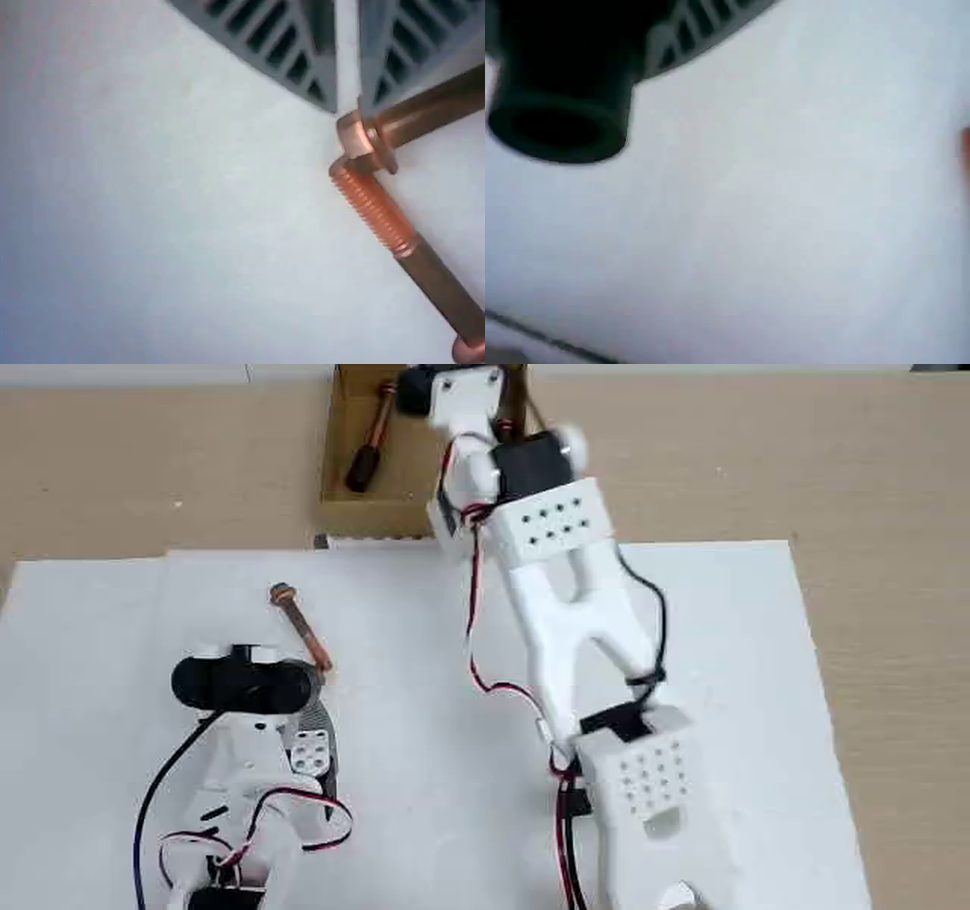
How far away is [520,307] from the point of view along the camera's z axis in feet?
0.758

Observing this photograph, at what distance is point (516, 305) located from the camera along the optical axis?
231mm

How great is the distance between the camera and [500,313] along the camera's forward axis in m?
0.231

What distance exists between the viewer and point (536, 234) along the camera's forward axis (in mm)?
226

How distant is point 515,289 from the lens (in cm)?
23.0
